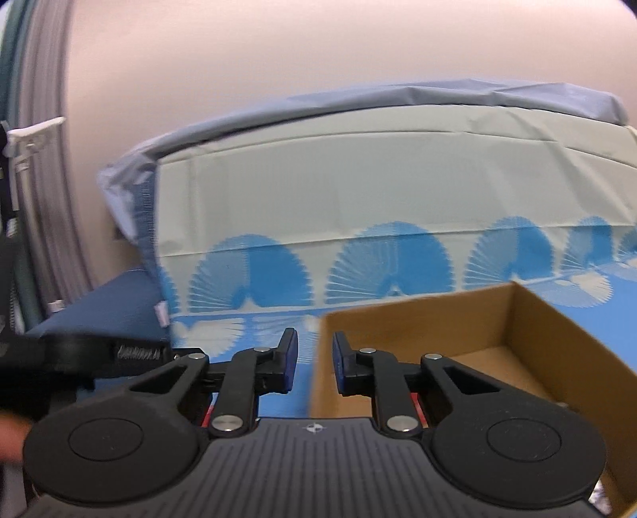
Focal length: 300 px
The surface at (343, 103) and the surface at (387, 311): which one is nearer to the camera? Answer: The surface at (387, 311)
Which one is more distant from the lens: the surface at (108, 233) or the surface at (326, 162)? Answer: The surface at (108, 233)
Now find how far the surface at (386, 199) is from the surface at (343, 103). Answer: 23.0 cm
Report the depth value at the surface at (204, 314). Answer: 61.1 cm
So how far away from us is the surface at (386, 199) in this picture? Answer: 57.0 cm
